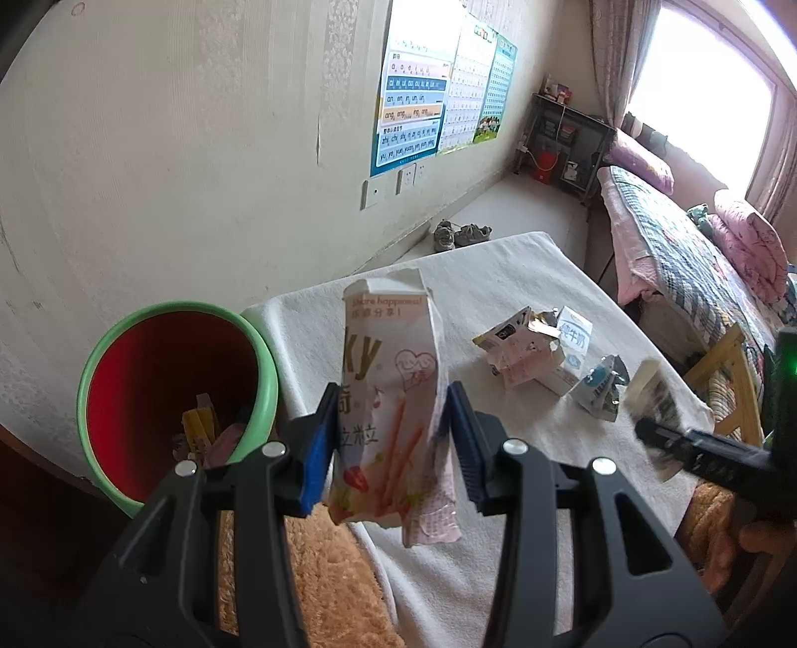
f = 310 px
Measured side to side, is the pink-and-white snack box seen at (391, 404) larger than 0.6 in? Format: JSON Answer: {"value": true}
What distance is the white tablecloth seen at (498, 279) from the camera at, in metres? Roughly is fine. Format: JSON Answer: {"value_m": 0.44}
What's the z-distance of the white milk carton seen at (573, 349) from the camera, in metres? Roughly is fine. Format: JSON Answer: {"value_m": 0.31}
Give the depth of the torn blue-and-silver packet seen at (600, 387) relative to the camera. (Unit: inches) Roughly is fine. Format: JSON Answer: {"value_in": 12}
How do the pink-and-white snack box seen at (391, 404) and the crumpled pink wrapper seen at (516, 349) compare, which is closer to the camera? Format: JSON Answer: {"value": "pink-and-white snack box"}
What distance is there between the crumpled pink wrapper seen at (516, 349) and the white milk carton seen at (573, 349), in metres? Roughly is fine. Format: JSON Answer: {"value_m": 0.09}
